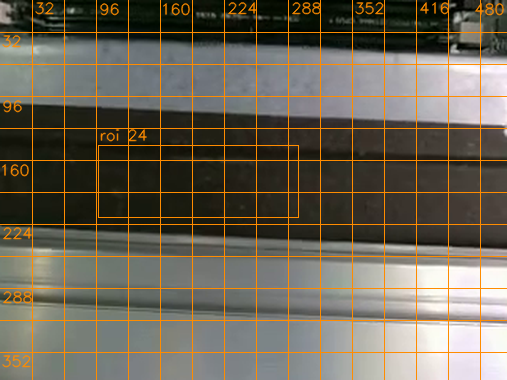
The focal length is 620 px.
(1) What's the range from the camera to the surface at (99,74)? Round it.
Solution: It's about 6 cm away.
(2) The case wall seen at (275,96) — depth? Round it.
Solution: About 6 cm.
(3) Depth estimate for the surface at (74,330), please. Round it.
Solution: Depth: 24 cm.
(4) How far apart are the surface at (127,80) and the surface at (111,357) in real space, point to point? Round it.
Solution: Around 20 cm, point to point.
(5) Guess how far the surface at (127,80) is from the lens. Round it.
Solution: Roughly 6 cm.
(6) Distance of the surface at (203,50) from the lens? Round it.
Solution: Roughly 6 cm from the viewpoint.
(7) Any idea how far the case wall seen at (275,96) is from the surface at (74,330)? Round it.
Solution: Best guess: 21 cm.
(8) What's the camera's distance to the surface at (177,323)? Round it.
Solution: Roughly 24 cm from the viewpoint.
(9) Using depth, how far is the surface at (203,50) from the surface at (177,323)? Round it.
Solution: The distance is about 19 cm.
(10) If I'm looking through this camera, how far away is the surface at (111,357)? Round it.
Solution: Estimated at 24 cm.
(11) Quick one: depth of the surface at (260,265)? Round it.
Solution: Depth: 24 cm.
